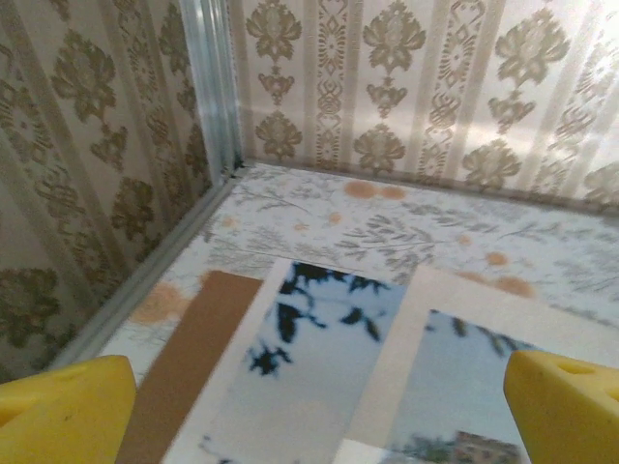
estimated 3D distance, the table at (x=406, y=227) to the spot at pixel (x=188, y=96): 0.309 m.
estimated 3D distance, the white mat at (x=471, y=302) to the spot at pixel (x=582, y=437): 0.277 m.
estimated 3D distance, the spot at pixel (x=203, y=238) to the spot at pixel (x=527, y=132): 0.386 m.
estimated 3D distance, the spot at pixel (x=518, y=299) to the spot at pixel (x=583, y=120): 0.230 m.
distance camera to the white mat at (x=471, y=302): 0.329 m.
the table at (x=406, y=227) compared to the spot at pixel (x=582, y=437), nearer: The spot at pixel (x=582, y=437).
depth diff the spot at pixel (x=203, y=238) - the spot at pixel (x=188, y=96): -0.070 m.
